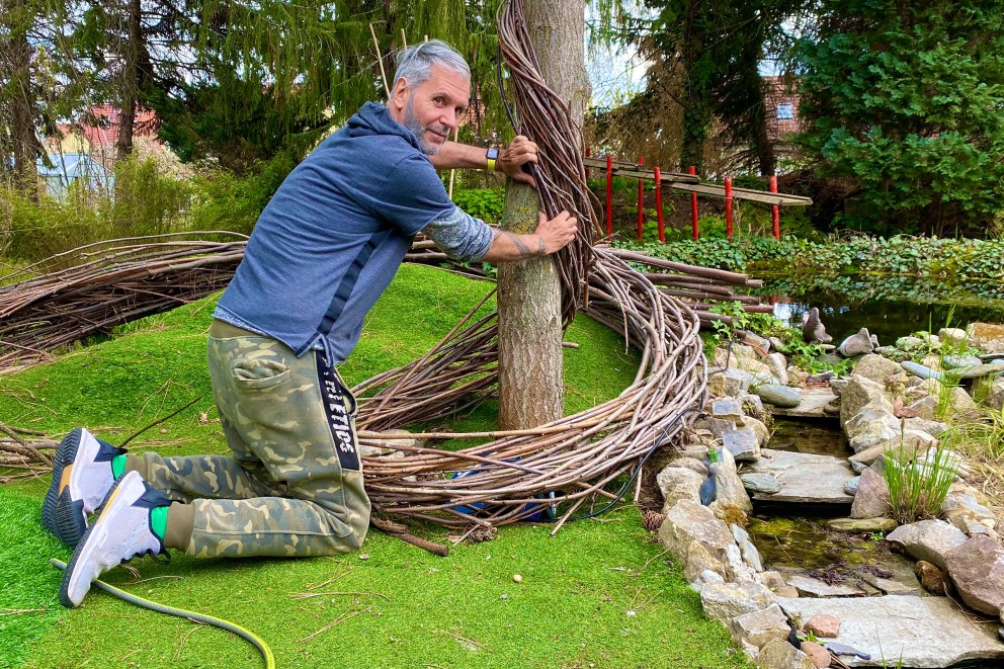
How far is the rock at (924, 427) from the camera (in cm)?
398.0
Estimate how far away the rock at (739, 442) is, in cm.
366.8
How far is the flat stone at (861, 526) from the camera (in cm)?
314.1
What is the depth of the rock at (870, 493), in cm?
322.7
